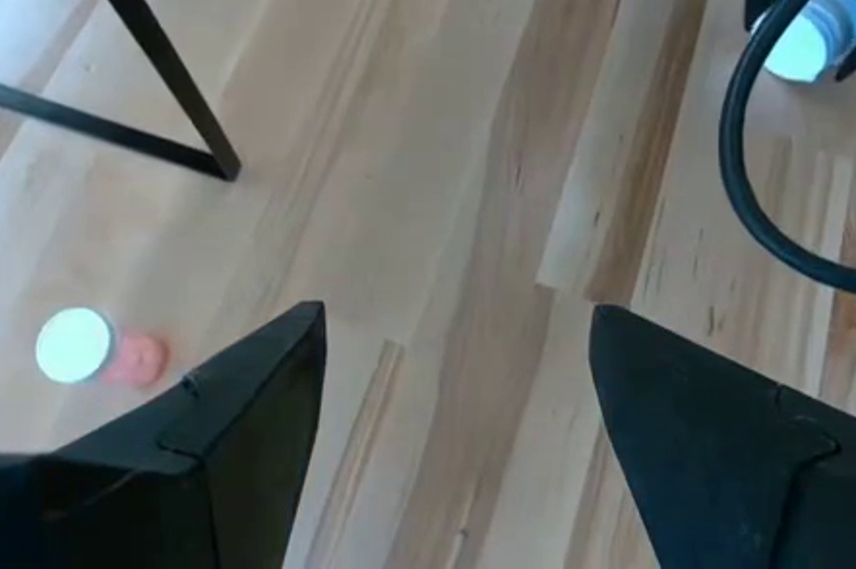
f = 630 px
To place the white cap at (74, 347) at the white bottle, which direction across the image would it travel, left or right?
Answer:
right
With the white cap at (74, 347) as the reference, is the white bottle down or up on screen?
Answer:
up
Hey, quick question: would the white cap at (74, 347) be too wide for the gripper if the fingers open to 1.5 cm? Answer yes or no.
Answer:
Yes.
